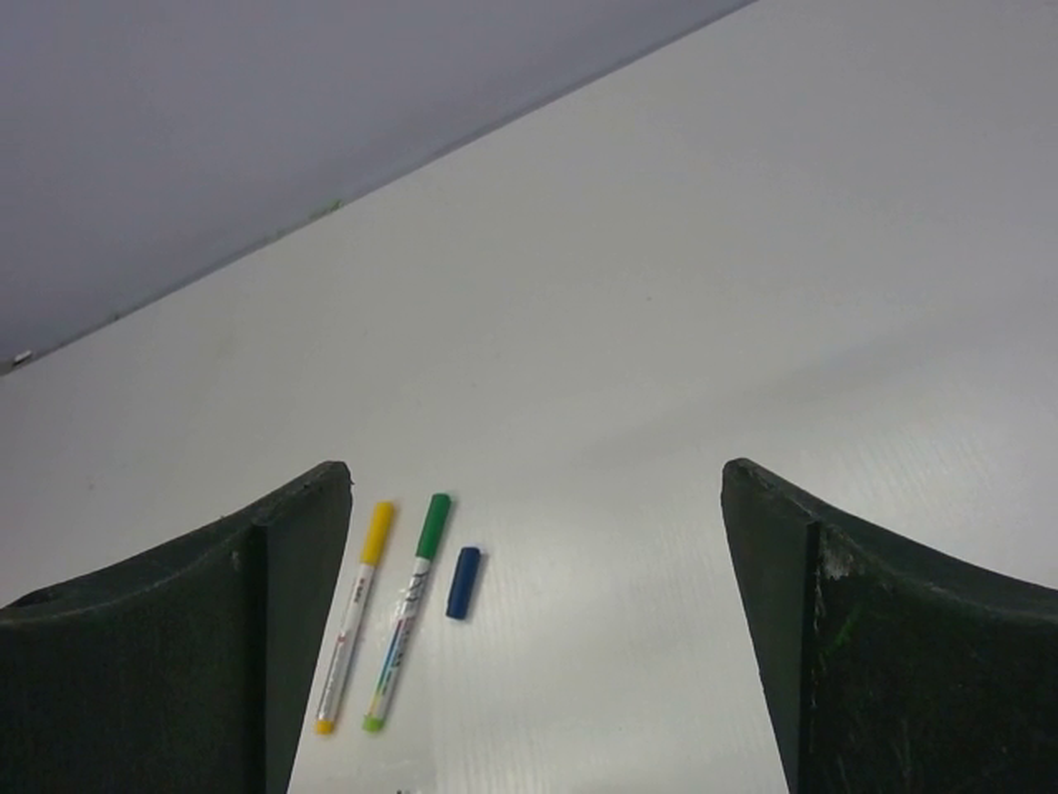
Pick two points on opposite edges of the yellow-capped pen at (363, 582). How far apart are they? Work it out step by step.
Actual size ≈ 14.1 cm
Edge pixels: (321, 732), (387, 502)
Apparent size = √((387 − 321)² + (732 − 502)²) = 239 px
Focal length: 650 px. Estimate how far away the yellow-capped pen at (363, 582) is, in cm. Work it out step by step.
Distance = focal length × actual size ÷ apparent size = 650 × 14.1 ÷ 239 = 38.3 cm
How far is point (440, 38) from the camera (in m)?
0.539
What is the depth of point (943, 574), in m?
0.081
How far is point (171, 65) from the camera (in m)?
0.528
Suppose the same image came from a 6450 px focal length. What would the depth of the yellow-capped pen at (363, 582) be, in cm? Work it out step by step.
Distance = focal length × actual size ÷ apparent size = 6450 × 14.1 ÷ 239 = 380.5 cm
